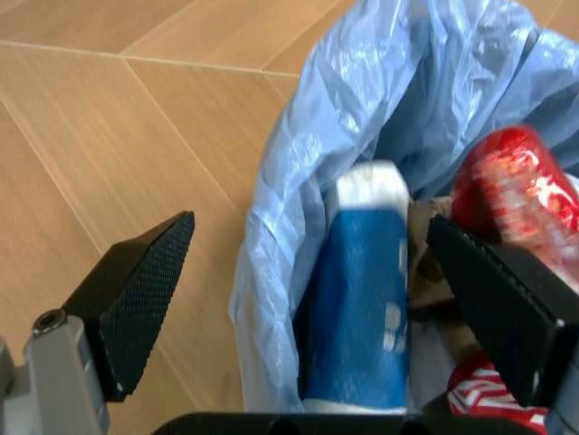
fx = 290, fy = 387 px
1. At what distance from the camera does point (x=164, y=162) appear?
374 mm
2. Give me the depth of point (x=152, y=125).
388 mm
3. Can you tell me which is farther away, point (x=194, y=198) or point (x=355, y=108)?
Point (x=194, y=198)
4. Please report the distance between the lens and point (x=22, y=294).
308 mm
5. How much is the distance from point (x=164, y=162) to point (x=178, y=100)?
76 mm
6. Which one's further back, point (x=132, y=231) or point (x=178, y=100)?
Point (x=178, y=100)
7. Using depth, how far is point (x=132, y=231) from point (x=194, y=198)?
76 mm
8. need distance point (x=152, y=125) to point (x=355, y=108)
335 mm
